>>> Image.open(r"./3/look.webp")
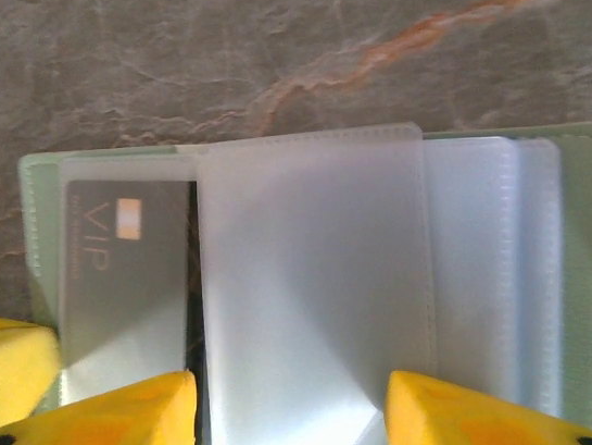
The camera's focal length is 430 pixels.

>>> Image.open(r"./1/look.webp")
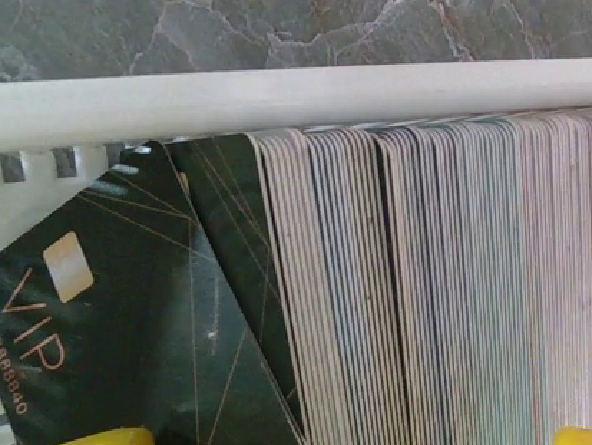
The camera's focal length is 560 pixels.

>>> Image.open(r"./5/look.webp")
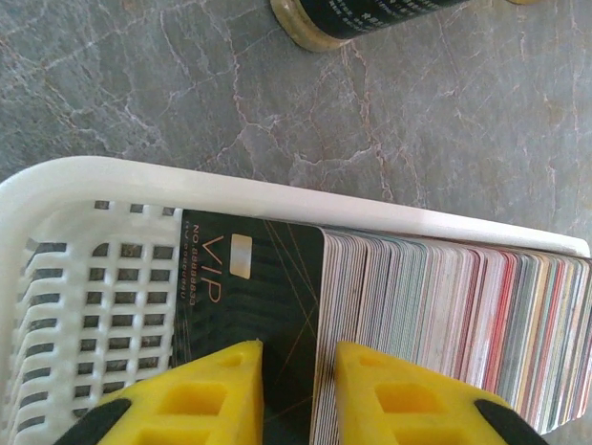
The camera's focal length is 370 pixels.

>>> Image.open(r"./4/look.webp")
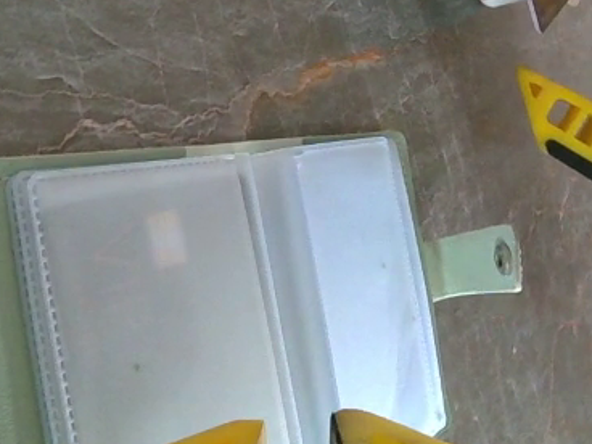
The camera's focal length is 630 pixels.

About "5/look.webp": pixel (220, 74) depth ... 123 mm.
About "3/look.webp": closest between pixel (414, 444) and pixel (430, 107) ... Pixel (414, 444).
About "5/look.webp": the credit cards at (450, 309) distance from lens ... 116 mm.
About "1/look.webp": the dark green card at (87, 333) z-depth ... 90 mm.
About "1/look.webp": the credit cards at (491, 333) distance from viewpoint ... 89 mm.
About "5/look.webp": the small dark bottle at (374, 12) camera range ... 104 mm.
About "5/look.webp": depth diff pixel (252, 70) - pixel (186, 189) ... 47 mm.
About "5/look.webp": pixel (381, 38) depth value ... 156 mm.
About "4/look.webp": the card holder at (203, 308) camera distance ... 132 mm.
